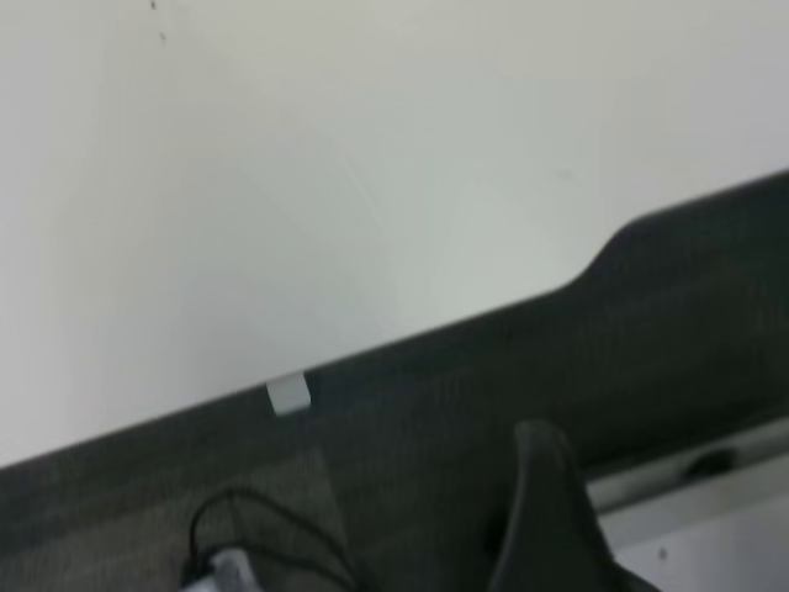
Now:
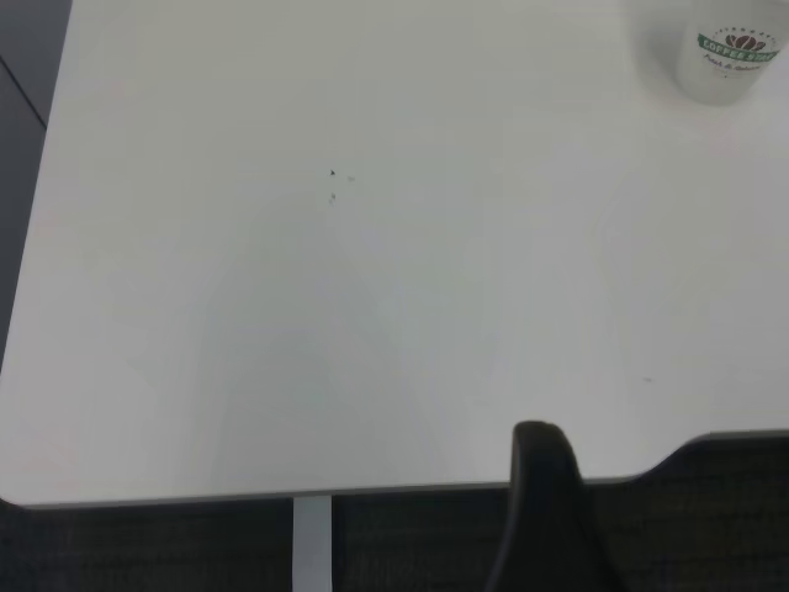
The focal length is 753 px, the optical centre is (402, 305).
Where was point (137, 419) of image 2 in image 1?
[32, 363]
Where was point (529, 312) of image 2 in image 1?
[424, 134]
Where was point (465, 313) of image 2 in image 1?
[355, 153]
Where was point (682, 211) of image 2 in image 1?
out of view
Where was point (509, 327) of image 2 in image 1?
[407, 157]
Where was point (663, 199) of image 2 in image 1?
out of view
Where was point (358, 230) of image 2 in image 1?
[207, 80]
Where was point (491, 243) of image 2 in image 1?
[364, 60]
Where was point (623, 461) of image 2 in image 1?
[552, 273]
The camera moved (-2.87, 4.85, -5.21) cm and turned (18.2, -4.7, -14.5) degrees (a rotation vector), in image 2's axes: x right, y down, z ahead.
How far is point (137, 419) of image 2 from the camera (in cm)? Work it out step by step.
Match in image 1: (32, 363)
Lens distortion: small
Without the rotation = (32, 363) rotated by (-18.2, 4.7, 14.5) degrees = (54, 516)
Disparity in y = 516 - 419 = 97 px
Pixels from centre = 516 - 305 = 211 px
Depth = (focal length × move down - pixels from centre × move ahead) / disparity = (753 × 4.85 - 211 × (-5.21)) / 97 = (3652.05 - (-1099.31)) / 97 = 4751.36 / 97 = 49.0 cm
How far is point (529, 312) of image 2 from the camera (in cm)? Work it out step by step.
Match in image 1: (424, 134)
Lens distortion: small
Without the rotation = (424, 134) rotated by (-18.2, 4.7, 14.5) degrees = (497, 392)
Disparity in y = 392 - 312 = 80 px
Pixels from centre = 392 - 305 = 87 px
Depth = (focal length × move down - pixels from centre × move ahead) / disparity = (753 × 4.85 - 87 × (-5.21)) / 80 = (3652.05 - (-453.27)) / 80 = 4105.32 / 80 = 51.3 cm
